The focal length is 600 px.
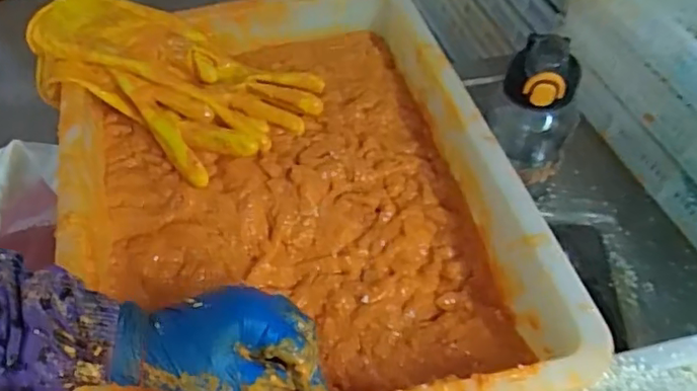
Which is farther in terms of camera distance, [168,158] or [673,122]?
[673,122]

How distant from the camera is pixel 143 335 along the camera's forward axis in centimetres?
37.3

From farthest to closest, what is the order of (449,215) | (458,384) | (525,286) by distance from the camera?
1. (449,215)
2. (525,286)
3. (458,384)

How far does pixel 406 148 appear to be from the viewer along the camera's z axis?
65.4 centimetres

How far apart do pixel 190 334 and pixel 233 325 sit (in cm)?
2.9

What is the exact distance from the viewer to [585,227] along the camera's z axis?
71.2cm

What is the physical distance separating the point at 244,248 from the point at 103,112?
257 mm

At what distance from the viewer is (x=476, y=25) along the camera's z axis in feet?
5.181

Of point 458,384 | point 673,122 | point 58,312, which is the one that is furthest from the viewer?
point 673,122

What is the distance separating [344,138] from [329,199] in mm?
87

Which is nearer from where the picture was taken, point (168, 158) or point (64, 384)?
point (64, 384)

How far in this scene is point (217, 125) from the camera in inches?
24.88

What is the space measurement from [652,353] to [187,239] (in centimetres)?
39.9

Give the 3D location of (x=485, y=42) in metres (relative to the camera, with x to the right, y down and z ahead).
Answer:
(0.331, -0.376, 1.579)

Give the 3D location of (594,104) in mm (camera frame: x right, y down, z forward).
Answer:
(321, -118, 856)

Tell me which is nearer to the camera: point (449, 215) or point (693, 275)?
point (449, 215)

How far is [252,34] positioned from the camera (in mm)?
776

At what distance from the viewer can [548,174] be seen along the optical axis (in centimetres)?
72.2

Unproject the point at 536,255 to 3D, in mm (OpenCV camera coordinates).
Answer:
(145, 48, 489)

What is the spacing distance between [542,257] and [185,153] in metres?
0.350

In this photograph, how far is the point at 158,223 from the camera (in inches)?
22.75

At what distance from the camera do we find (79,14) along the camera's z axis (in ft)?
2.383

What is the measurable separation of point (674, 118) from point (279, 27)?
0.472 m
